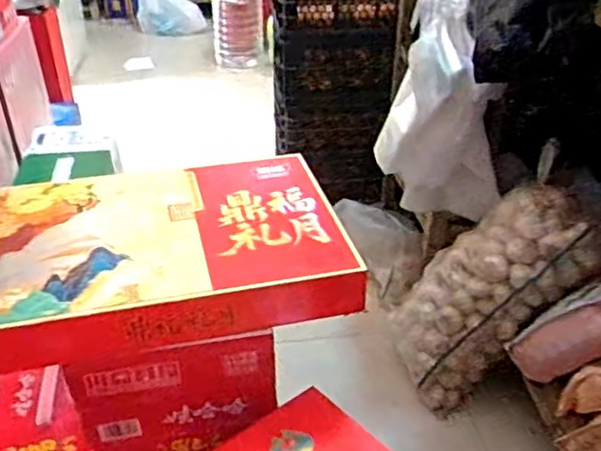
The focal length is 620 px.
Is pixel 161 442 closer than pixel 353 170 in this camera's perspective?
Yes

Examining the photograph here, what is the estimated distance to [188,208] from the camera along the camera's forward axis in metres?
0.705

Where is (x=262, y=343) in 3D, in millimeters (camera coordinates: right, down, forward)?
(-38, 118, 623)

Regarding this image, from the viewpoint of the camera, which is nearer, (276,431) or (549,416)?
(276,431)

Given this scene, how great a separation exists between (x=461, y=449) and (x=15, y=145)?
108.5cm

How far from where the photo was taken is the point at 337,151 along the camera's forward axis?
184.8cm

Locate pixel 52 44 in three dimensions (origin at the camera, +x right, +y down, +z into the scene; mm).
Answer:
(-657, -479, 1651)

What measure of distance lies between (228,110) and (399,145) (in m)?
1.282

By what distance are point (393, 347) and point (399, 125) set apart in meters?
0.463

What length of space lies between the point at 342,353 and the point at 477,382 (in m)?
0.320

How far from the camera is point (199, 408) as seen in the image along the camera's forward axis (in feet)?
2.164

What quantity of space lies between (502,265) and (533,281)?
2.39 inches

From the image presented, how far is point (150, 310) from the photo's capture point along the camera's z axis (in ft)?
1.900

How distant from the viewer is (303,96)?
5.805ft

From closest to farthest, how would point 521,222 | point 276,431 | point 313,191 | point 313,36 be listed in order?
point 276,431 → point 313,191 → point 521,222 → point 313,36

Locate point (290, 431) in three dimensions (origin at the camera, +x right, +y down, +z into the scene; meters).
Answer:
(-0.010, 0.209, 0.631)

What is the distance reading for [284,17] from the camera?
65.52 inches

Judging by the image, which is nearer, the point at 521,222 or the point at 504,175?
the point at 521,222

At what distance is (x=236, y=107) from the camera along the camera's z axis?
2.416m

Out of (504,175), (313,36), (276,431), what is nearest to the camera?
(276,431)

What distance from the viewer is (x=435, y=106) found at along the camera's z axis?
3.828 feet

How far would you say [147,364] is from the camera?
608 millimetres

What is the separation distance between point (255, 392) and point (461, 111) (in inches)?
28.93
